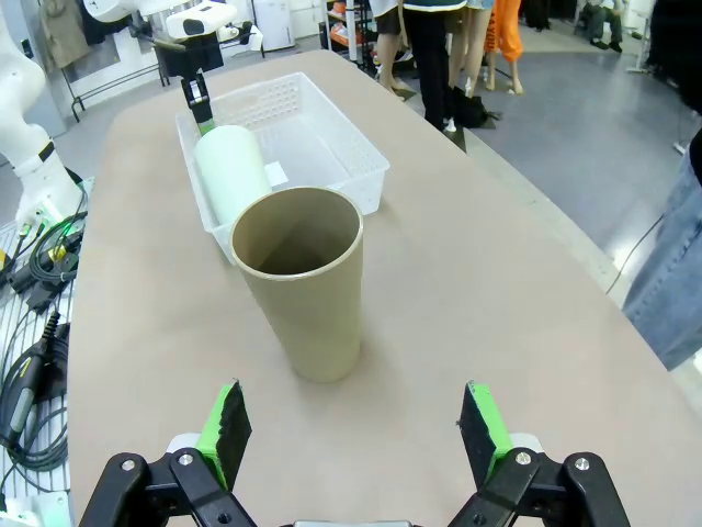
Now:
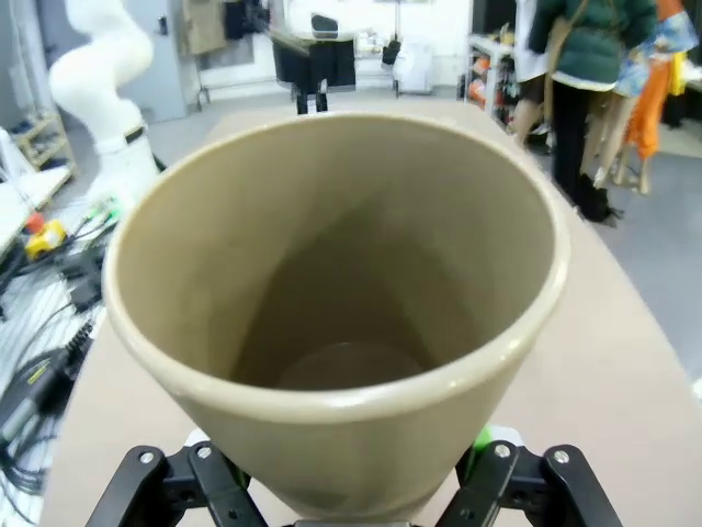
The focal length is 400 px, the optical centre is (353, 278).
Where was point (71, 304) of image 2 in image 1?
[32, 309]
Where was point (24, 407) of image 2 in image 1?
[23, 399]
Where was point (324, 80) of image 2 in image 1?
[200, 68]
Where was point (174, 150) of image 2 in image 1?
[66, 165]
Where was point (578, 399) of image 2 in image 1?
[434, 234]
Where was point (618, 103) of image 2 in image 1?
[474, 17]
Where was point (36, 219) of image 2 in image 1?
out of view
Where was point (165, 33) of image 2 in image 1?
[30, 55]
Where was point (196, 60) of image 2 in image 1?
[64, 74]
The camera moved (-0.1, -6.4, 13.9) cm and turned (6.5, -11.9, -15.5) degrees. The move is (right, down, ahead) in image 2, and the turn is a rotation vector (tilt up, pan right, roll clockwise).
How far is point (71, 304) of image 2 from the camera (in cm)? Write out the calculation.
In image 1: (32, 309)
Lens distortion: too large to triangulate
Depth ≈ 58.9 cm
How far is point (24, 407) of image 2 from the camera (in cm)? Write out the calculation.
In image 1: (23, 399)
Lens distortion: too large to triangulate
Depth ≈ 38.7 cm
